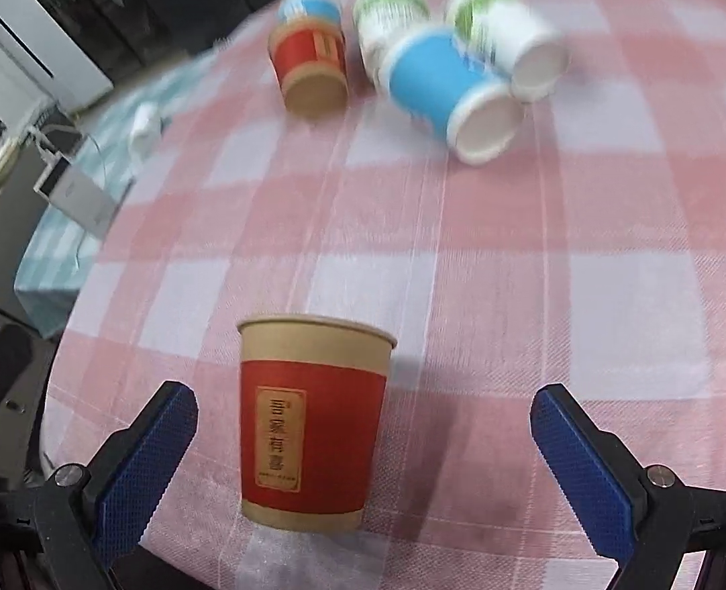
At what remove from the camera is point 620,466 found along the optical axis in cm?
6.8

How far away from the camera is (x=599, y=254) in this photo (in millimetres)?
182

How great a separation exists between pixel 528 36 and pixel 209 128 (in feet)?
1.107

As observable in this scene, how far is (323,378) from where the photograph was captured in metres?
0.142

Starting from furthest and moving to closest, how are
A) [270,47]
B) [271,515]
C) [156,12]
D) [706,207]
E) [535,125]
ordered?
[156,12]
[270,47]
[535,125]
[706,207]
[271,515]

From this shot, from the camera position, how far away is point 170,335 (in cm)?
27.7

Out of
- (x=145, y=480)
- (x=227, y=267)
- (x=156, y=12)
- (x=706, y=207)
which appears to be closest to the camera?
(x=145, y=480)

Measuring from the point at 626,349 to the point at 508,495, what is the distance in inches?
3.28

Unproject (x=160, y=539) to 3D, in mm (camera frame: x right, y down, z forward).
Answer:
(-126, 155, 203)

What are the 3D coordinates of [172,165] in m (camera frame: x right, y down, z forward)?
(-0.208, -0.139, 0.399)

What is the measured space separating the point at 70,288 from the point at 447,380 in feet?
2.172

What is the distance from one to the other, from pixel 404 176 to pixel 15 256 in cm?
111.6

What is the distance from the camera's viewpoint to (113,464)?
0.069 metres

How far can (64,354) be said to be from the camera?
1.090ft

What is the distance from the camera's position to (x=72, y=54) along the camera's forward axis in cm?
181.5

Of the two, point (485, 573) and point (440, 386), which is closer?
point (485, 573)

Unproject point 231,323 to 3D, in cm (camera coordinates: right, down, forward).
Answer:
(-8.5, 1.9, 25.7)

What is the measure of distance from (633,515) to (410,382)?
0.465 feet

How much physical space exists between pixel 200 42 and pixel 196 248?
1996 millimetres

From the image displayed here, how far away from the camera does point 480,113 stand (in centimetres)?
19.6

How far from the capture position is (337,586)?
0.160 metres

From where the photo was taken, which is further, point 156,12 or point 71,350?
point 156,12

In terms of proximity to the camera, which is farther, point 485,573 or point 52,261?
point 52,261
